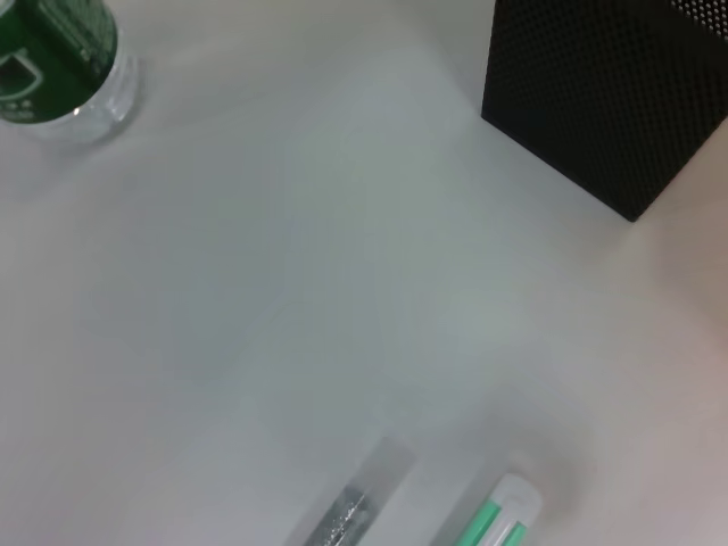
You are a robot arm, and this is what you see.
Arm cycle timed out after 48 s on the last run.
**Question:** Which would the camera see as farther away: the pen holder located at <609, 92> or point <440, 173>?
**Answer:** Probably point <440, 173>.

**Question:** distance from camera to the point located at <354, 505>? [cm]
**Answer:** It's about 23.3 centimetres away.

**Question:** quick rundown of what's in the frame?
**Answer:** A mostly empty pale surface with a black mesh container at top right, part of a green and clear cylindrical item at top left, and two slim items, one clear and grey and one white and green, cut off by the bottom edge.

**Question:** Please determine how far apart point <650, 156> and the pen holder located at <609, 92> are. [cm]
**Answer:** Looks like 2.6 centimetres.

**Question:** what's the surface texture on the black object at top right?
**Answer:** It has a fine mesh pattern of small holes.

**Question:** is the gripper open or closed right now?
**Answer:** Can't tell, no gripper jaws are clearly identifiable in this view.

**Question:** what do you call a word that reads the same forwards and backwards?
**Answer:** It's called a palindrome.

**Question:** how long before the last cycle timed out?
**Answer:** 48 s

